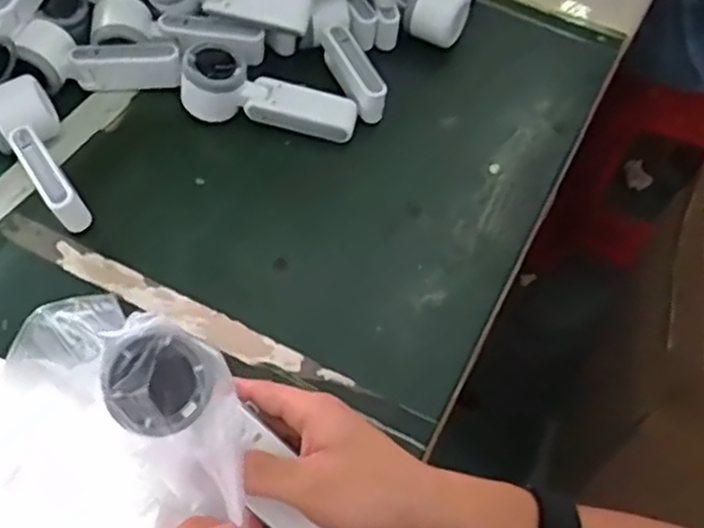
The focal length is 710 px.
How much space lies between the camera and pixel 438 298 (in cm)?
58.8

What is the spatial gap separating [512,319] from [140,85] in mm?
1091

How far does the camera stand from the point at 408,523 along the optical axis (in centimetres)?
37.9

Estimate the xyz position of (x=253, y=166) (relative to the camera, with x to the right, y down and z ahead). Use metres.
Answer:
(-0.091, -0.090, 0.661)

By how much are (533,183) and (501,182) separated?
0.03 metres

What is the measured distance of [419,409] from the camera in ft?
1.74

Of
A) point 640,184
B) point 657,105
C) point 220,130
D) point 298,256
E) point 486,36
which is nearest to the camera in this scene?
point 298,256

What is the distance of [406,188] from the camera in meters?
0.64

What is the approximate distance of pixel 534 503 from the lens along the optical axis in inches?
15.70

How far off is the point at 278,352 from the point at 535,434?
1.19 metres

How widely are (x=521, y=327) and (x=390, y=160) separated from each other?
994 millimetres

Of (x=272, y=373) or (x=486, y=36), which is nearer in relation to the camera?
(x=272, y=373)

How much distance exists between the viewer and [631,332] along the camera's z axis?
4.916 ft

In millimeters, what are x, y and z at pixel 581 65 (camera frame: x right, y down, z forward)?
(250, -216, 786)

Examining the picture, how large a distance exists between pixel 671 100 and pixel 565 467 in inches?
32.78

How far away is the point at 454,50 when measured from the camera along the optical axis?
77.3cm

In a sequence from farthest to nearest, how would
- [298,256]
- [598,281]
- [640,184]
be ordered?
[640,184], [598,281], [298,256]

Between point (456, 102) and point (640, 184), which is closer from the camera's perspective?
point (456, 102)

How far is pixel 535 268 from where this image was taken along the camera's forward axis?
1540mm

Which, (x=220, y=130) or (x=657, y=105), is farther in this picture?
(x=657, y=105)

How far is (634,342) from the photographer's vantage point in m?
1.50

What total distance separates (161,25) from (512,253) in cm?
40.5

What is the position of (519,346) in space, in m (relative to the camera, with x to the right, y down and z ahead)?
(0.373, 0.185, 1.593)
